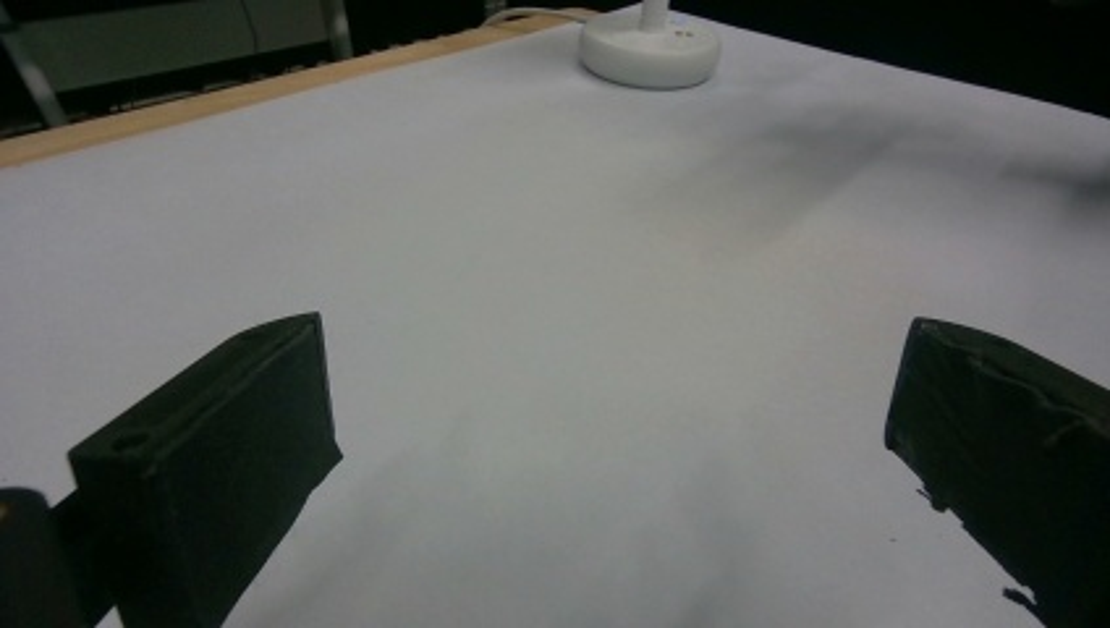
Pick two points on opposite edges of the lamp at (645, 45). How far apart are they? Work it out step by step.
Real size ≈ 11.4 cm
Endpoints: (579, 45), (721, 45)
Size in pixels = 721 − 579 = 142 px
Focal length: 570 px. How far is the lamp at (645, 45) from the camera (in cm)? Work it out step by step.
Depth = focal length × real size / size in pixels = 570 × 11.4 / 142 = 45.8 cm
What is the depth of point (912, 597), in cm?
15.9
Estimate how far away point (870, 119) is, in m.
0.426
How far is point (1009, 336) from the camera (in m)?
0.250
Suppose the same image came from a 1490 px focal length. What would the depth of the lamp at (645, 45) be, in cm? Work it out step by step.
Depth = focal length × real size / size in pixels = 1490 × 11.4 / 142 = 119.6 cm
